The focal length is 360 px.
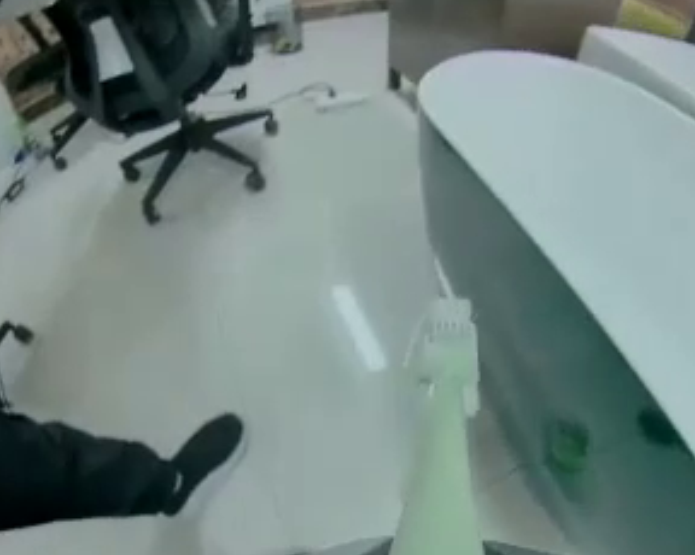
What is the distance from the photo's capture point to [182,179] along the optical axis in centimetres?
170.0

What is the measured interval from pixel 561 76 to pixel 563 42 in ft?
1.74

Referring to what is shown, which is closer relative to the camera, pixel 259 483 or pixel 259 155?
pixel 259 483

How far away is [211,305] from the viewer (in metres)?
1.25

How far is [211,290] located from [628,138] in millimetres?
1317

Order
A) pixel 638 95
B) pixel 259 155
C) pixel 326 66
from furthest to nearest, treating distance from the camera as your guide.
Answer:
pixel 326 66 → pixel 259 155 → pixel 638 95

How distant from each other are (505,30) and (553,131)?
0.50m

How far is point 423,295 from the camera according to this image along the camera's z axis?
1.16 m

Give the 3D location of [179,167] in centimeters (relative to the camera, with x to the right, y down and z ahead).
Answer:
(-80.1, -53.2, 176.5)

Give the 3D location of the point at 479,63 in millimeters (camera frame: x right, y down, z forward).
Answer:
(272, -501, 771)

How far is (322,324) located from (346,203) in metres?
0.55

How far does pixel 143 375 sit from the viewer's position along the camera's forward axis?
1.12 metres

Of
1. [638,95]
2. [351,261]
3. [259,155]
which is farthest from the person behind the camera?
[259,155]

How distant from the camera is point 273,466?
0.88 meters

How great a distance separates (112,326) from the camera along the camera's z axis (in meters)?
1.26

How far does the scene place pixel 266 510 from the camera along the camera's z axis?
31.94 inches

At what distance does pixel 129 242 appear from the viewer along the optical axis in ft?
4.94

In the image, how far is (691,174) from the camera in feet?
1.92

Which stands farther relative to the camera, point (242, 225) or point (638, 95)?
point (242, 225)

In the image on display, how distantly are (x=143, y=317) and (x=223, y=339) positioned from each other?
1.132 ft

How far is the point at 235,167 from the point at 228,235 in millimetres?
428

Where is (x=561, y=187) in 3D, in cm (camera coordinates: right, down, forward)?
(51.8, -25.0, 82.1)

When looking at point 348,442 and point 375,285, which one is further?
point 375,285
